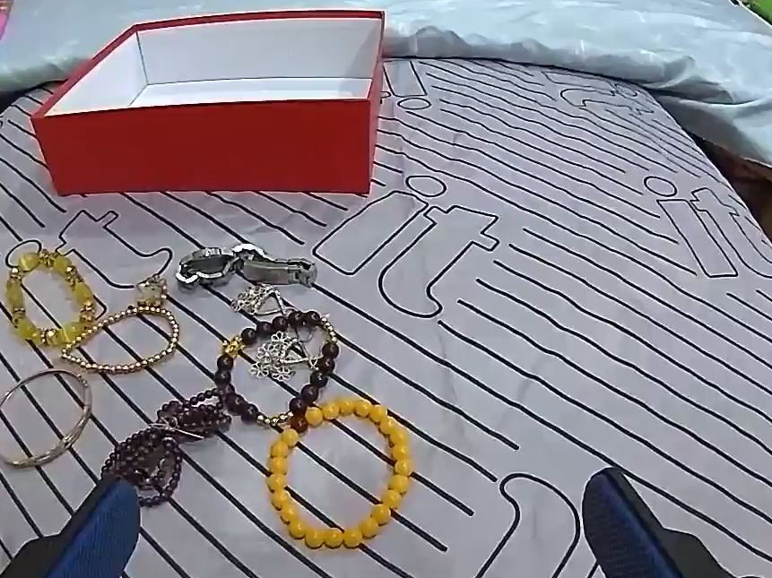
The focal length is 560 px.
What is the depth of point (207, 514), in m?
0.21
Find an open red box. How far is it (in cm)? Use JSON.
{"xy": [215, 144], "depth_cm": 31.9}
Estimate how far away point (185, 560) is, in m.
0.20
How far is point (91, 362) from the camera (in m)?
0.26
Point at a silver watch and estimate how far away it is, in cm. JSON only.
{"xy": [242, 269], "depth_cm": 29.9}
